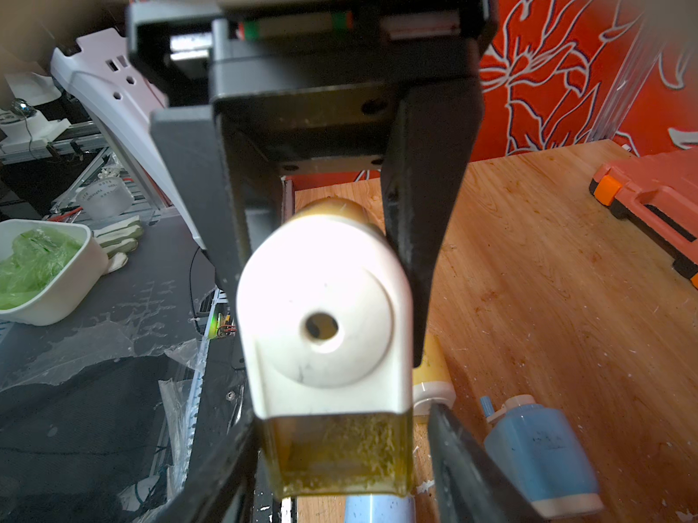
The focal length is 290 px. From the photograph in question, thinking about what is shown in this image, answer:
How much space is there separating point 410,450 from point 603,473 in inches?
13.32

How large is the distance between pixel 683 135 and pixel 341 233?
83.8cm

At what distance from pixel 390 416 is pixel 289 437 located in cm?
2.8

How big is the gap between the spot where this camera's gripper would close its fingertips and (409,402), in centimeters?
2.8

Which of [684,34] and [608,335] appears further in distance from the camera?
[684,34]

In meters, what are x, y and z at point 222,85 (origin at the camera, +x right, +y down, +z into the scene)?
(-0.031, -0.041, 0.071)

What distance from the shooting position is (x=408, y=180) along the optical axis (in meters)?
0.079

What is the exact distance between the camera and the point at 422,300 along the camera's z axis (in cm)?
8.6

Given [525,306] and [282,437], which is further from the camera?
[525,306]

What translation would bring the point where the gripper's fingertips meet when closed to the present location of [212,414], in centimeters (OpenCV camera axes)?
(-16.3, 12.3, 25.6)

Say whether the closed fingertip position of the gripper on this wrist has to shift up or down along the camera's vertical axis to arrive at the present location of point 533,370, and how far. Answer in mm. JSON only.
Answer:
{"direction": "down", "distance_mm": 73}

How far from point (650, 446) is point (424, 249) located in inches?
15.55

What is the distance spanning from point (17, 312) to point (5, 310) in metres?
0.013

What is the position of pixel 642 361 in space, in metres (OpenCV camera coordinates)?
(0.346, 0.110, 0.354)

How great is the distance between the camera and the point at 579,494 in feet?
0.720

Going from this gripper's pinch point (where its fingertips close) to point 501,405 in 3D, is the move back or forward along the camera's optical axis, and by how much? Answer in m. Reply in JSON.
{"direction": "forward", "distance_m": 0.238}

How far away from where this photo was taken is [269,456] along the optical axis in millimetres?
82

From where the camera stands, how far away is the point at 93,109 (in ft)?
0.790

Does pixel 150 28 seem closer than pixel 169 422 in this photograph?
Yes

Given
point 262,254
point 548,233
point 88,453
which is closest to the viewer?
point 262,254

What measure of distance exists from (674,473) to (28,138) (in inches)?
58.07

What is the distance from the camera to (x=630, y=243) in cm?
46.7

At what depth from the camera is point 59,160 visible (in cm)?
85.9

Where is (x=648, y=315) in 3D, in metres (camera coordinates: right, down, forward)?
(0.389, 0.066, 0.389)

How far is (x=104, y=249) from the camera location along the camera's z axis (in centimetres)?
53.6

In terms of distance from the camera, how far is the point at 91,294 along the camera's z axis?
1.610ft

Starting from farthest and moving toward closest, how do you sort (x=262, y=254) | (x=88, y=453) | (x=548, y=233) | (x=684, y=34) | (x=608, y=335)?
1. (x=684, y=34)
2. (x=548, y=233)
3. (x=608, y=335)
4. (x=88, y=453)
5. (x=262, y=254)
